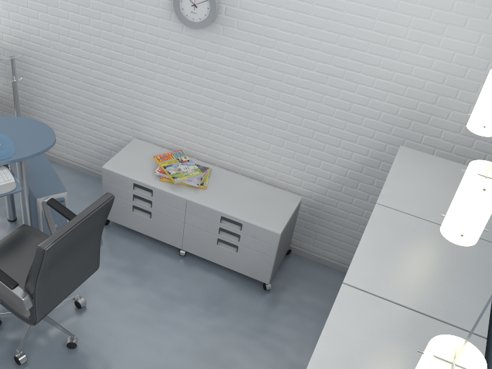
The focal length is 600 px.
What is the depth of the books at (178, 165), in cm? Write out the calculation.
Endpoints: (165, 153), (197, 184)
True size: about 28.9 cm
Size in the image = sqrt((197 - 165)^2 + (184 - 153)^2) = 45 px
Depth = focal length * true size / size in the image = 600 * 28.9 / 45 = 385.3 cm
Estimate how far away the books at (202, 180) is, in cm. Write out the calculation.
Endpoints: (161, 173), (208, 182)
True size: about 30.9 cm
Size in the image = sqrt((208 - 161)^2 + (182 - 173)^2) = 48 px
Depth = focal length * true size / size in the image = 600 * 30.9 / 48 = 386.2 cm
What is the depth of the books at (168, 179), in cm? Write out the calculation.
Endpoints: (156, 169), (209, 178)
True size: about 34.6 cm
Size in the image = sqrt((209 - 156)^2 + (178 - 169)^2) = 54 px
Depth = focal length * true size / size in the image = 600 * 34.6 / 54 = 384.4 cm
